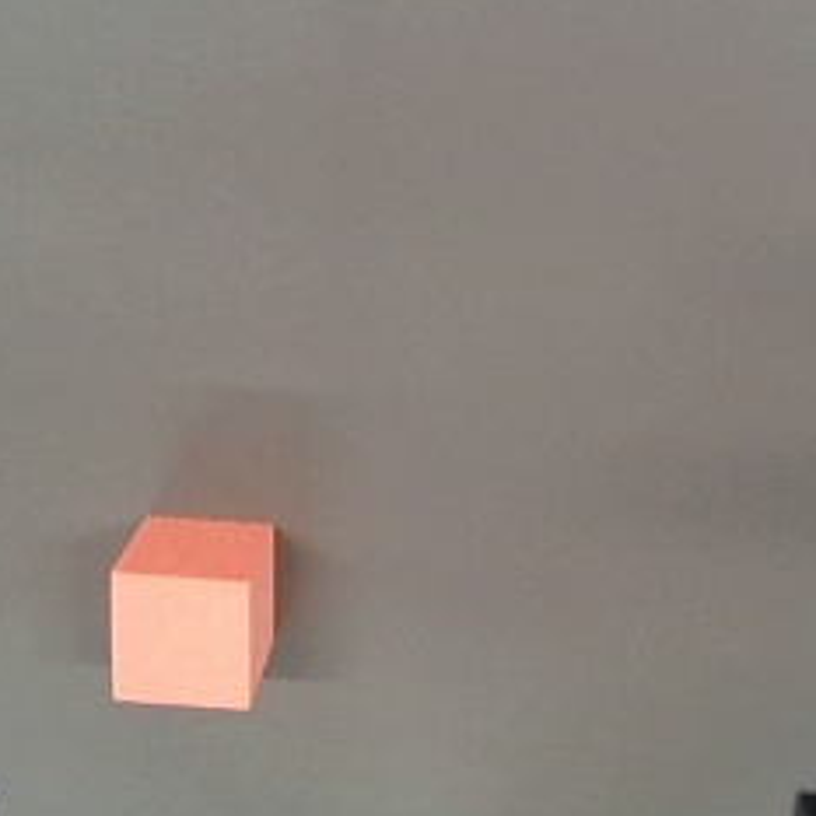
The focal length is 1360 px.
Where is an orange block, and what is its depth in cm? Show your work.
Position in the image: (194, 579)
Edge pixels: (185, 706), (196, 521)
Size in the image = sqrt((196 - 185)^2 + (706 - 521)^2) = 185 px
Real size ≈ 8.3 cm
Distance from the camera = focal length * real size / size in the image = 1360 * 8.3 / 185 = 61.0 cm
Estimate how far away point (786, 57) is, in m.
0.564
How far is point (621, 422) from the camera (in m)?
0.614
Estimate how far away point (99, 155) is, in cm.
58.0
